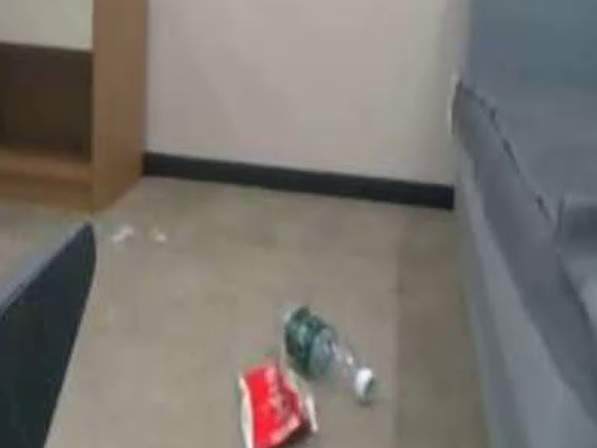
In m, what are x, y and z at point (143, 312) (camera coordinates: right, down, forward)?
(-0.255, 0.107, 1.270)

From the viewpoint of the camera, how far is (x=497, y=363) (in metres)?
0.742

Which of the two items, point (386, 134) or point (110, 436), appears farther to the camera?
point (386, 134)

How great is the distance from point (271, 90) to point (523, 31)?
2.126 ft

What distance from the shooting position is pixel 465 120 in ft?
3.952

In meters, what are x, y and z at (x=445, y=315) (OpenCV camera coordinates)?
(0.264, 0.120, 1.333)

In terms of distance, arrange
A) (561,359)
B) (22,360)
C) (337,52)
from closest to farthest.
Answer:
(22,360)
(561,359)
(337,52)

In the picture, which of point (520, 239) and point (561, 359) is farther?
point (520, 239)

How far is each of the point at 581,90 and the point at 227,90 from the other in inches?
36.65

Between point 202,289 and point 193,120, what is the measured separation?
0.682 meters

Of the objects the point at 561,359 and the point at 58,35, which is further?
the point at 58,35

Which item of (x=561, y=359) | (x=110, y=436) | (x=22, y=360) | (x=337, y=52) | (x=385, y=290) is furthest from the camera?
(x=337, y=52)

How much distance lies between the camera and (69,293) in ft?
0.401

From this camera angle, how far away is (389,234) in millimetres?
1708

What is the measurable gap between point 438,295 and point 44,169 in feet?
2.995

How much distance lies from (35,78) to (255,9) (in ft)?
1.946

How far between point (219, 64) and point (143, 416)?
1.065m

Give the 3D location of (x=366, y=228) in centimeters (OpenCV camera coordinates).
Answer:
(16.1, 0.5, 174.3)

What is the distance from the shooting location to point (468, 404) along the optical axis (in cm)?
106.2

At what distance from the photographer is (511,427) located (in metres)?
0.651

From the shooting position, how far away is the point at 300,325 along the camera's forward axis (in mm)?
1098

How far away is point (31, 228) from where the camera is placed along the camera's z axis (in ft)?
5.233

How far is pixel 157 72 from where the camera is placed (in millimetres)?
1959
